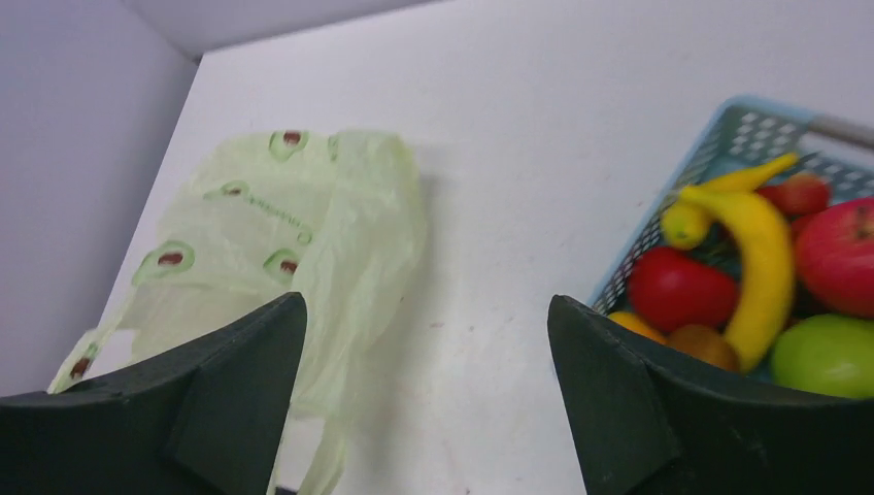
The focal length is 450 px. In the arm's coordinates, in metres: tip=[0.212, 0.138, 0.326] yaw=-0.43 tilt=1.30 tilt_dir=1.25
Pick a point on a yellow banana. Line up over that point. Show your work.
Yellow banana: pixel (741, 210)
Where the gripper would land: (553, 390)
Error right in the image: about 0.166 m
Error up in the image: about 0.116 m
Image right, in the arm's axes = (cos(yaw), sin(yaw)) = (cos(-0.43), sin(-0.43)) = (0.909, -0.417)
Image up, in the arm's axes = (-sin(yaw), cos(yaw)) = (0.417, 0.909)
Move = error right * image right + error up * image up = 0.166 * (0.909, -0.417) + 0.116 * (0.417, 0.909) = (0.199, 0.036) m
Goal = tip + move = (0.212, 0.138) + (0.199, 0.036) = (0.411, 0.174) m
Distance to move = sqrt(0.199^2 + 0.036^2) = 0.202 m
Lined up before moving (within 0.02 m)? 0.202 >= 0.02, so no
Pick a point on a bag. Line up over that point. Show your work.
Bag: pixel (293, 217)
Where the gripper would land: (553, 390)
Error right in the image: about -0.286 m
Error up in the image: about 0.211 m
Image right, in the arm's axes = (cos(yaw), sin(yaw)) = (cos(-0.43), sin(-0.43)) = (0.909, -0.417)
Image up, in the arm's axes = (-sin(yaw), cos(yaw)) = (0.417, 0.909)
Move = error right * image right + error up * image up = -0.286 * (0.909, -0.417) + 0.211 * (0.417, 0.909) = (-0.172, 0.311) m
Goal = tip + move = (0.212, 0.138) + (-0.172, 0.311) = (0.040, 0.449) m
Distance to move = sqrt((-0.172)^2 + 0.311^2) = 0.355 m
Lined up before moving (within 0.02 m)? 0.355 >= 0.02, so no
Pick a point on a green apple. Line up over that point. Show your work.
Green apple: pixel (824, 350)
Where the gripper would land: (553, 390)
Error right in the image: about 0.187 m
Error up in the image: about 0.010 m
Image right, in the arm's axes = (cos(yaw), sin(yaw)) = (cos(-0.43), sin(-0.43)) = (0.909, -0.417)
Image up, in the arm's axes = (-sin(yaw), cos(yaw)) = (0.417, 0.909)
Move = error right * image right + error up * image up = 0.187 * (0.909, -0.417) + 0.010 * (0.417, 0.909) = (0.174, -0.069) m
Goal = tip + move = (0.212, 0.138) + (0.174, -0.069) = (0.386, 0.069) m
Distance to move = sqrt(0.174^2 + (-0.069)^2) = 0.187 m
Lined up before moving (within 0.02 m)? 0.187 >= 0.02, so no
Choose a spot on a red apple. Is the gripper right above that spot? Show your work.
Red apple: pixel (836, 241)
Where the gripper would land: (553, 390)
Error right in the image: about 0.203 m
Error up in the image: about 0.073 m
Image right, in the arm's axes = (cos(yaw), sin(yaw)) = (cos(-0.43), sin(-0.43)) = (0.909, -0.417)
Image up, in the arm's axes = (-sin(yaw), cos(yaw)) = (0.417, 0.909)
Move = error right * image right + error up * image up = 0.203 * (0.909, -0.417) + 0.073 * (0.417, 0.909) = (0.215, -0.018) m
Goal = tip + move = (0.212, 0.138) + (0.215, -0.018) = (0.427, 0.120) m
Distance to move = sqrt(0.215^2 + (-0.018)^2) = 0.216 m
Lined up (within 0.02 m)? 0.216 >= 0.02, so no
